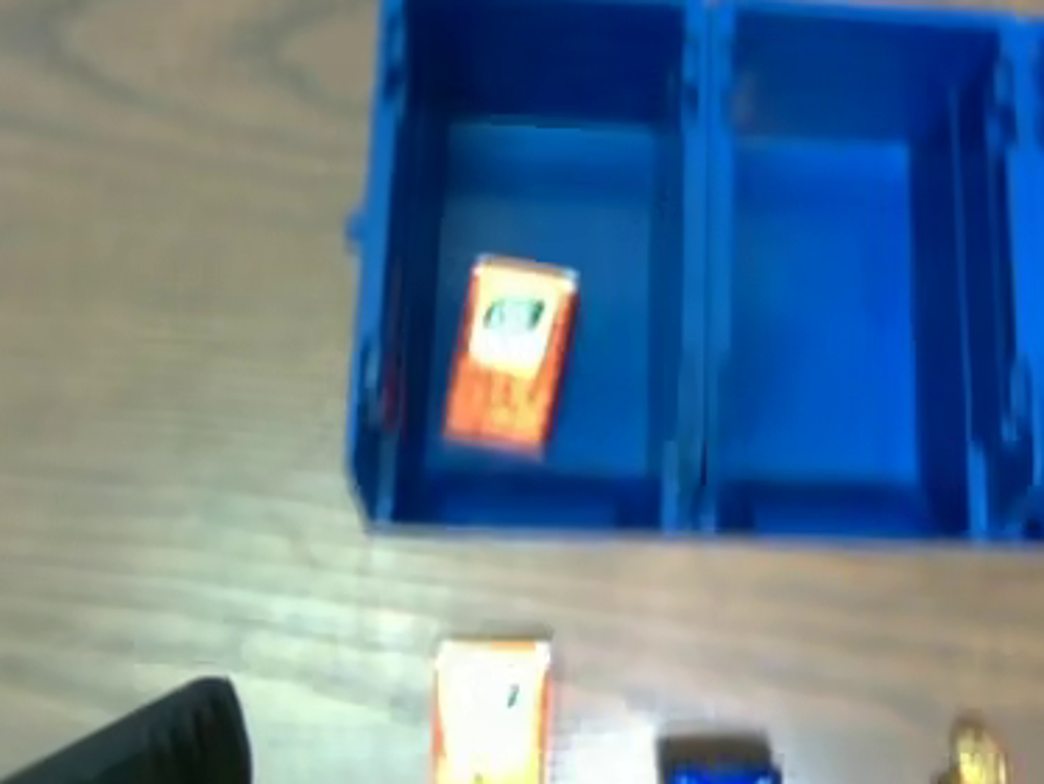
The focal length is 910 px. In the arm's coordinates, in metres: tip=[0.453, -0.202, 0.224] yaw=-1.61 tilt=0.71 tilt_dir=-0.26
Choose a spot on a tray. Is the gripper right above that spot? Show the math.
Tray: pixel (852, 9)
Going straight down, the gripper lands at: (568, 649)
Error right in the image ≈ 0.074 m
Error up in the image ≈ 0.196 m
Image right, in the arm's axes = (cos(yaw), sin(yaw)) = (cos(-1.61), sin(-1.61)) = (-0.039, -0.999)
Image up, in the arm's axes = (-sin(yaw), cos(yaw)) = (0.999, -0.039)
Move = error right * image right + error up * image up = 0.074 * (-0.039, -0.999) + 0.196 * (0.999, -0.039) = (0.193, -0.082) m
Target = tip + move = (0.453, -0.202) + (0.193, -0.082) = (0.646, -0.284) m
Distance to move = sqrt(0.193^2 + (-0.082)^2) = 0.210 m
Lined up (within 0.02 m)? 0.210 >= 0.02, so no
